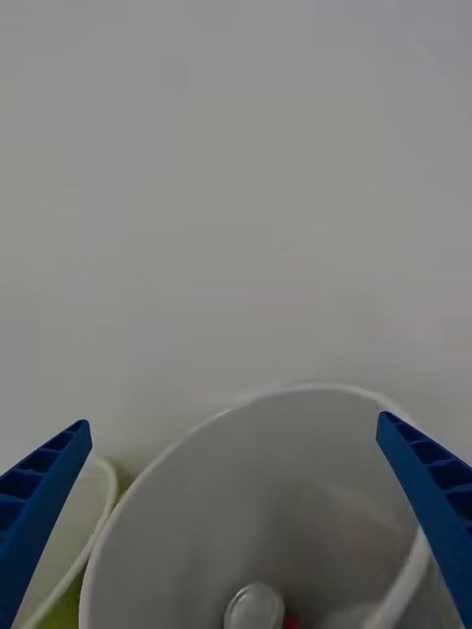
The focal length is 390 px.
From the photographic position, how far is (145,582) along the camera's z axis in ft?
0.814

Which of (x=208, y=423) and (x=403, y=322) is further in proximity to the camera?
(x=208, y=423)

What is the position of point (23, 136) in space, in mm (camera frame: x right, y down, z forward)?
(-164, -139, 295)

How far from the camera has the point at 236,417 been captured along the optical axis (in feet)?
1.046

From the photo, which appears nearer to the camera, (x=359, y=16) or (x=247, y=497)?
(x=359, y=16)

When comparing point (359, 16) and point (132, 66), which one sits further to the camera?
point (132, 66)

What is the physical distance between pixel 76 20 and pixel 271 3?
0.461ft

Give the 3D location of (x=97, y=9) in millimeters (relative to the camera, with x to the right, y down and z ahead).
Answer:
(-98, -219, 272)

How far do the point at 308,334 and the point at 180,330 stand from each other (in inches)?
3.93

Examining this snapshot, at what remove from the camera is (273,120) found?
0.906 ft

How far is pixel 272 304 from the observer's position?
0.956ft

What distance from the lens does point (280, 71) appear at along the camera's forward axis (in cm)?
27.0

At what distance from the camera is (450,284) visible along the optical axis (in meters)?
0.272

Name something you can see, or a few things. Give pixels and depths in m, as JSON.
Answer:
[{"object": "gray bin", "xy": [247, 491], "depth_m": 0.310}]

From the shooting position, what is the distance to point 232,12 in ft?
0.874

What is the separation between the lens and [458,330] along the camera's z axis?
282 mm

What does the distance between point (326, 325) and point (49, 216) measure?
0.759ft

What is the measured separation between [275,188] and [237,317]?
10.0 centimetres
